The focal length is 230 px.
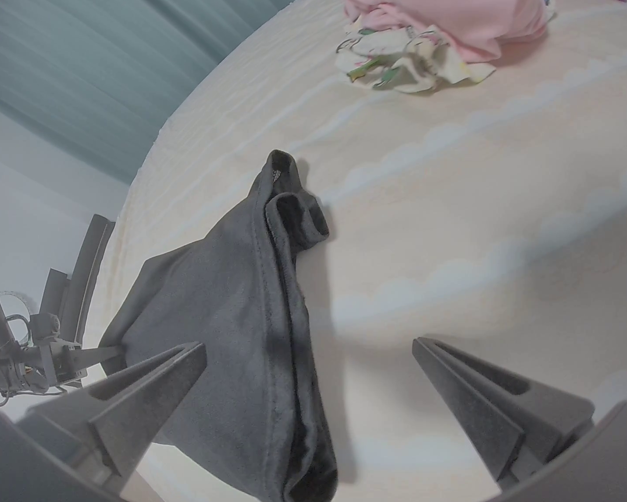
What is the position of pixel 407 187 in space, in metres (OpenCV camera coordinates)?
(0.056, -0.037, 0.126)

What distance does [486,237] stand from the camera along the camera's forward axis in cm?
9.4

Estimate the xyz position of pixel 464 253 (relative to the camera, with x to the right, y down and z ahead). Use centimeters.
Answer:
(7.3, 0.2, 9.9)

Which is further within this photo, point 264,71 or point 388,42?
point 264,71

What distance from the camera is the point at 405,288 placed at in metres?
0.111

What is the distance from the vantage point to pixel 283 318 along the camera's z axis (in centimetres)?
12.5

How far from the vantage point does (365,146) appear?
0.153 m

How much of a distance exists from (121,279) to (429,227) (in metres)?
0.624

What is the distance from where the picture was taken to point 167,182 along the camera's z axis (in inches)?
17.83

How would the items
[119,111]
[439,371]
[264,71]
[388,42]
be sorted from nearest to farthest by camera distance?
[439,371]
[388,42]
[264,71]
[119,111]

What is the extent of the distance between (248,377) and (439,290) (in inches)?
4.74

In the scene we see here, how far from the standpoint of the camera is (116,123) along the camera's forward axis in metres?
1.279

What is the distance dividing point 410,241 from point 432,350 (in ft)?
0.189

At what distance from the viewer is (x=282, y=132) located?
22.6 cm

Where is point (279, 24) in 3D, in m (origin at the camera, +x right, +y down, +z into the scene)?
(-0.101, -0.716, 0.512)

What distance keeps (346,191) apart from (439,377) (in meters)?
0.119

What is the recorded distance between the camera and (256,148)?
247 mm

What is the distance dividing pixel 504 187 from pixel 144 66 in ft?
6.217

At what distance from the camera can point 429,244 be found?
4.33 inches

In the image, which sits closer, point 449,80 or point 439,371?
point 439,371

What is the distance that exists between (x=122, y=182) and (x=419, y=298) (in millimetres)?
2820

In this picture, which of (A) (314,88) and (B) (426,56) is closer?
(B) (426,56)

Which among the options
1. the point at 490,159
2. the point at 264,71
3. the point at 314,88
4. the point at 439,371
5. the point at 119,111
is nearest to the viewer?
the point at 439,371
